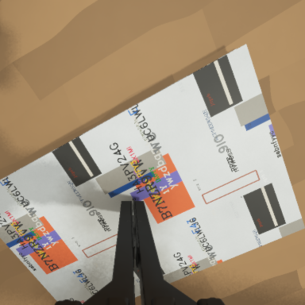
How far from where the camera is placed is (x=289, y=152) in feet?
0.429

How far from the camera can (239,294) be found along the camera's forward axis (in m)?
0.163

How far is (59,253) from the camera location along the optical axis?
0.121 metres

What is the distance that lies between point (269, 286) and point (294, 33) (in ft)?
0.615

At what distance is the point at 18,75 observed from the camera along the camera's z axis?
3.77 inches

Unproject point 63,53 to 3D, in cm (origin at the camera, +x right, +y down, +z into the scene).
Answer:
(-5.1, -5.6, 9.6)

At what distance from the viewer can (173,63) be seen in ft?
0.347

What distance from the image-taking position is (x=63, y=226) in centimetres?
11.5

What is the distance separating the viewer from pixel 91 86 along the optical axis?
0.103 m

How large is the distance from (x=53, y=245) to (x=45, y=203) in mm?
34

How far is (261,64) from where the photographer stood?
11.3 cm

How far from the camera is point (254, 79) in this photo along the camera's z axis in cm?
10.5

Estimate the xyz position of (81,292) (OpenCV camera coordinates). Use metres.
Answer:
(-0.055, 0.108, 0.133)

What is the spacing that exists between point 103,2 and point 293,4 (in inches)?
3.99

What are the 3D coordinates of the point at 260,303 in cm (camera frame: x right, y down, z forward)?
(9.2, 13.2, 16.9)
